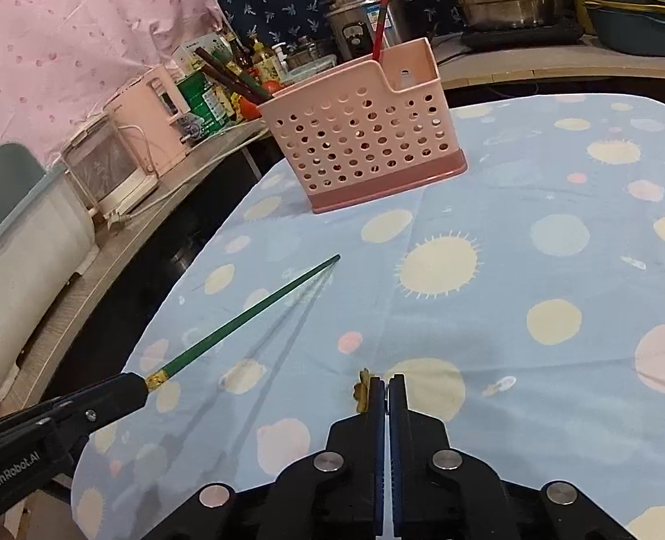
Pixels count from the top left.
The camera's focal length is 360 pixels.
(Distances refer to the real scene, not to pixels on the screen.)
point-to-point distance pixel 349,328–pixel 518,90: 53.3 cm.
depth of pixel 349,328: 26.8 cm.
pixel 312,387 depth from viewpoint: 24.3 cm.
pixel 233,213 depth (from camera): 55.9 cm.
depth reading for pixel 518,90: 52.0 cm.
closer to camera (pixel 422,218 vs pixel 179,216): Pixel 422,218.
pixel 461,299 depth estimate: 23.9 cm.
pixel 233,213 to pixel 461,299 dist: 41.8 cm.
